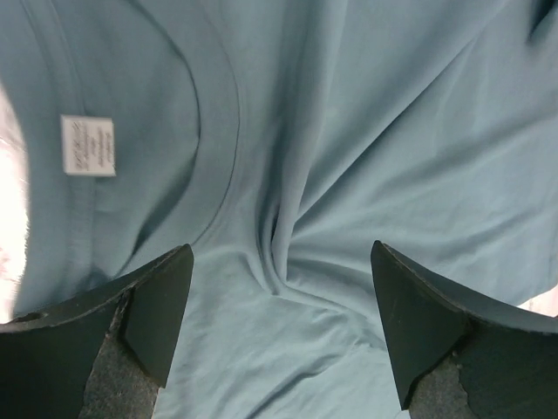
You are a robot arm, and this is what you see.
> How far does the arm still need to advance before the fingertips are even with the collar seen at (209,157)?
2.5 inches more.
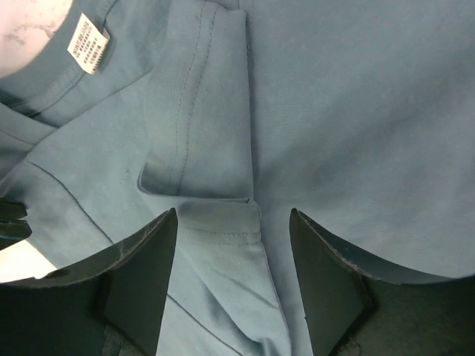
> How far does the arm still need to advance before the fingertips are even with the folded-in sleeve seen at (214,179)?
1.0 inches more.
